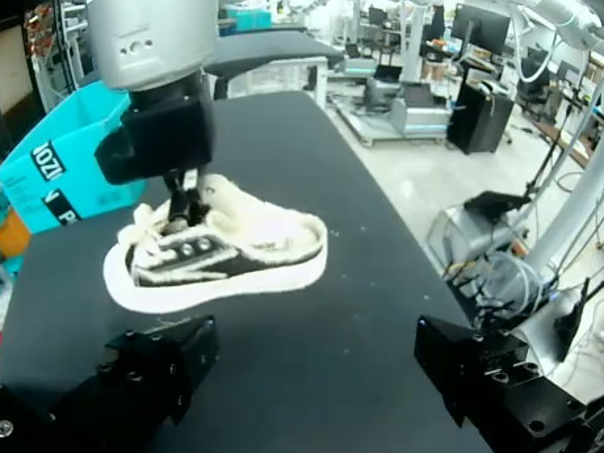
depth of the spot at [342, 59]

Looks like 123.3 centimeters.

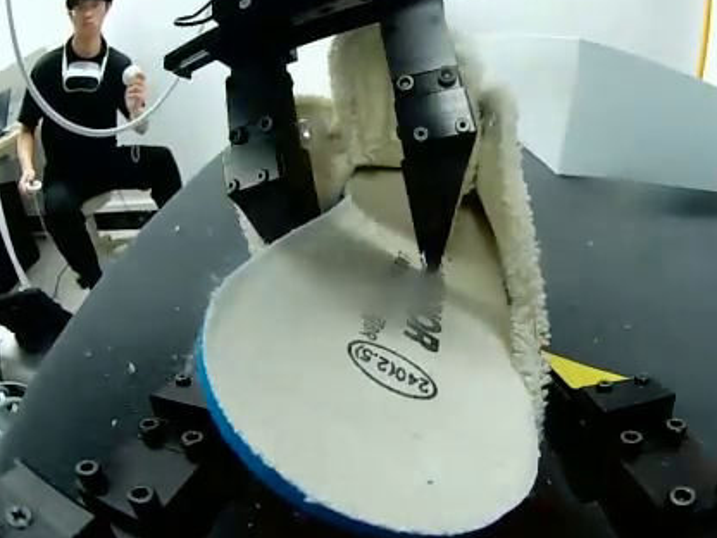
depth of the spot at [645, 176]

Looks like 30.5 centimeters.

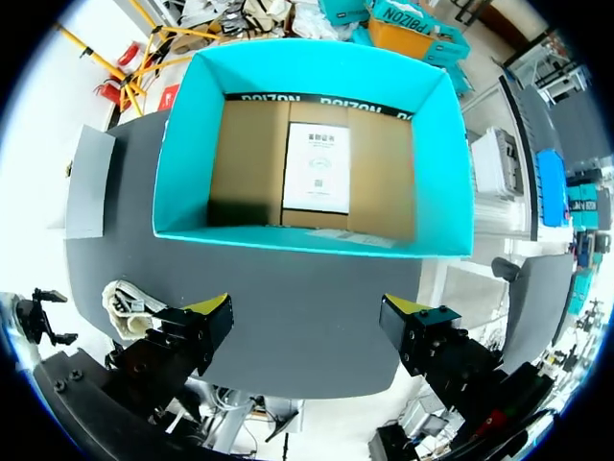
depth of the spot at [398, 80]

Looks like 24.2 centimeters.

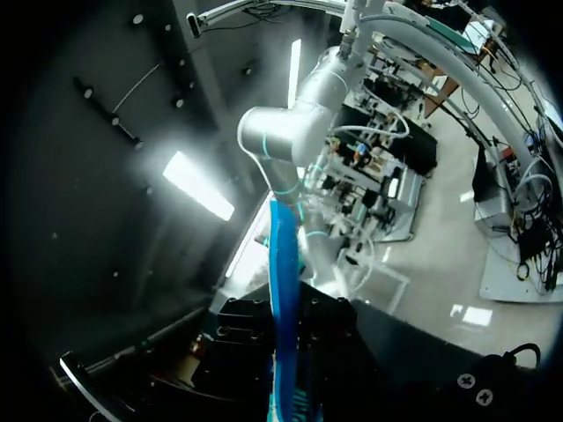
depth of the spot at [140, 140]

Looks like 151.8 centimeters.

